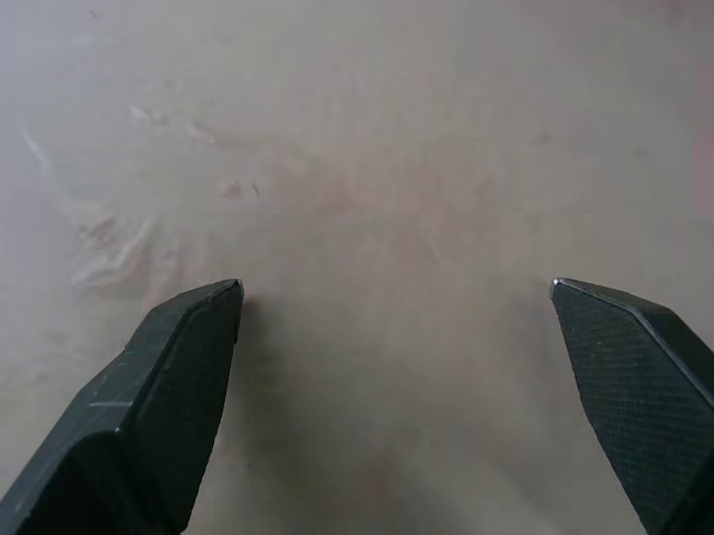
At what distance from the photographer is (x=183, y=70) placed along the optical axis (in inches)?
5.51

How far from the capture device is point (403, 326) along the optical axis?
0.105m

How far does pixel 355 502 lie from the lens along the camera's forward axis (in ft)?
0.282

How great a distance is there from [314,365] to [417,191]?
0.057 meters

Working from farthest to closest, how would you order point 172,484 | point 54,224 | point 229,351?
point 54,224, point 229,351, point 172,484

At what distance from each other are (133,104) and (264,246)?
0.065 metres

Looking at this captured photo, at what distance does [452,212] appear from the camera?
12.2 cm

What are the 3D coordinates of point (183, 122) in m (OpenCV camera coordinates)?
(-0.051, -0.043, 0.131)

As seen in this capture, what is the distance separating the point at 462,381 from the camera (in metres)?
0.099

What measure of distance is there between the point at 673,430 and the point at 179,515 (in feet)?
0.244

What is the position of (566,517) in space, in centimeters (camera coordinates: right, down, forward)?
(4.2, 5.0, 8.5)

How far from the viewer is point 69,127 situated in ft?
0.415

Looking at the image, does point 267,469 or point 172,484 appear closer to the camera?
point 172,484

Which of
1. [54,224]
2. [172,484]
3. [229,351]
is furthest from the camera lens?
[54,224]

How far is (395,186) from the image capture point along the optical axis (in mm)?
125

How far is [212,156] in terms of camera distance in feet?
0.414

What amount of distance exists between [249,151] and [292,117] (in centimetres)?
1.8

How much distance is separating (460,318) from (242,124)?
0.085 metres

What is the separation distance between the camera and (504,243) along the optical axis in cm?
11.7

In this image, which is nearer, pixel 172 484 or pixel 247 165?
pixel 172 484

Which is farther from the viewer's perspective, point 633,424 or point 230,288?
point 230,288

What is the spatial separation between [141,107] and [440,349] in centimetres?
11.2

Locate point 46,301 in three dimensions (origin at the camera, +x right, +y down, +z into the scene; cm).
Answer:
(-7.2, 0.9, 10.3)
